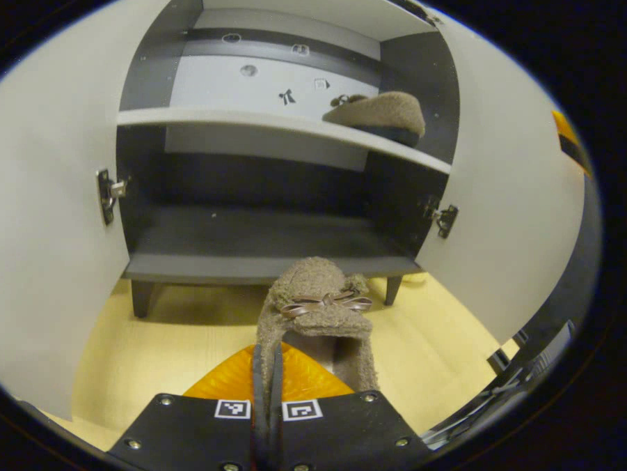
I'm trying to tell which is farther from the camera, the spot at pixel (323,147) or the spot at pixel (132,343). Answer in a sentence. The spot at pixel (323,147) is farther.
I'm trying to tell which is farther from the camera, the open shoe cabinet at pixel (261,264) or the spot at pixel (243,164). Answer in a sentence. The spot at pixel (243,164) is farther.
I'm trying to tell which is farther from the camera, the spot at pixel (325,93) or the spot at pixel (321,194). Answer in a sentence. The spot at pixel (321,194) is farther.
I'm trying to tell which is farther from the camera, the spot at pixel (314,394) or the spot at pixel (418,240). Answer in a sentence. The spot at pixel (418,240) is farther.
